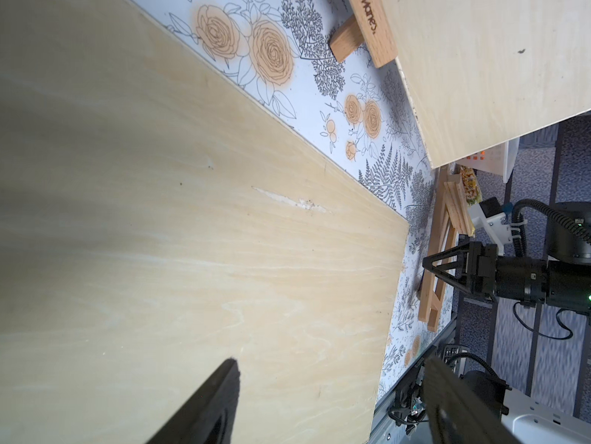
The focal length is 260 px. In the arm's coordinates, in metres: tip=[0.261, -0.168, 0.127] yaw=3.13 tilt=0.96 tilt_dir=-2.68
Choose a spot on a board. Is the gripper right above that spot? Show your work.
Board: at (170, 241)
Going straight down, the gripper lands at: (201, 304)
Offset right in the image ≈ -0.016 m
Offset up in the image ≈ 0.039 m
Image right, in the arm's axes = (cos(yaw), sin(yaw)) = (cos(3.13), sin(3.13)) = (-1.000, 0.012)
Image up, in the arm's axes = (-sin(yaw), cos(yaw)) = (-0.012, -1.000)
Move = offset right × image right + offset up × image up = -0.016 × (-1.000, 0.012) + 0.039 × (-0.012, -1.000) = (0.016, -0.039) m
Target = tip + move = (0.261, -0.168) + (0.016, -0.039) = (0.277, -0.207) m
Length of the move = √(0.016² + (-0.039)²) = 0.042 m
Lined up (within 0.02 m)? 0.042 ≥ 0.02, so no
